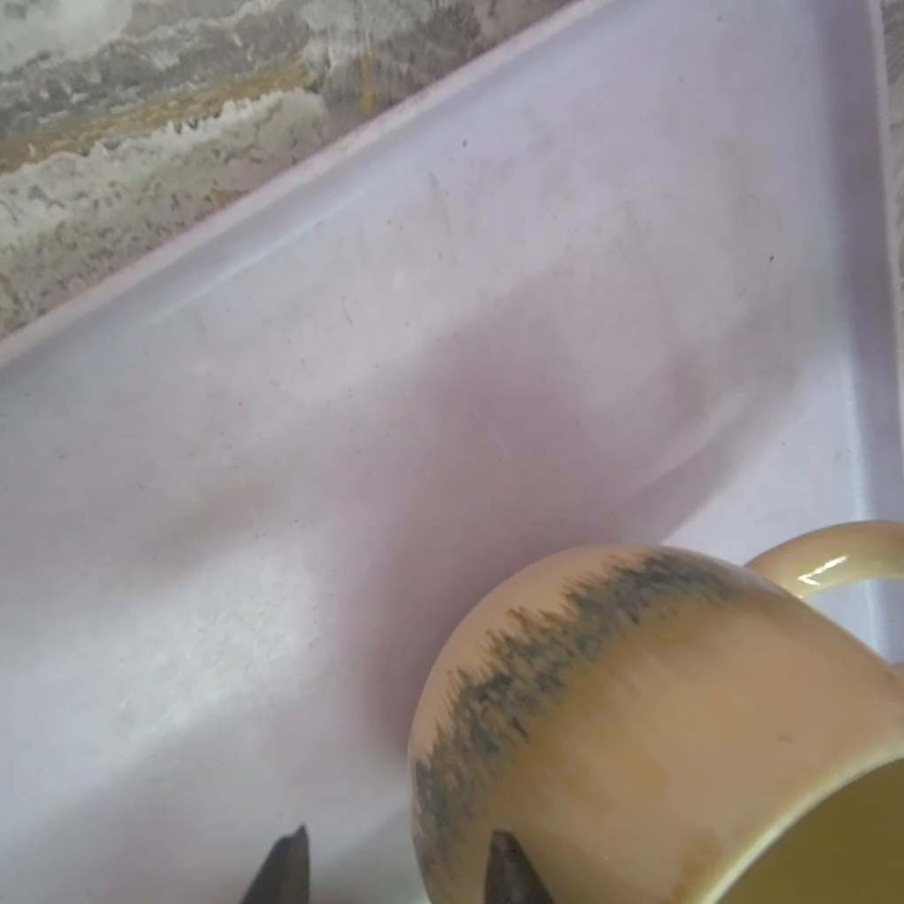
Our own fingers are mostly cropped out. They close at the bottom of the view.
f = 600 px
Determine the left-right offset of the tray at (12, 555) from the fingertips. Use m.
Answer:
0.075 m to the left.
Based on the hand-eye camera, up or down to aim at the tray?
Answer:
Up.
Is the beige-olive mug right of the gripper or left of it?
Answer:
Right.
How much higher or lower than the tool line is the beige-olive mug, as seen by the wrist camera? Use m.
Answer:
0.019 m up.
What distance along the pointing axis separates the jaws from the tray? Use m.
Answer:
0.043 m.
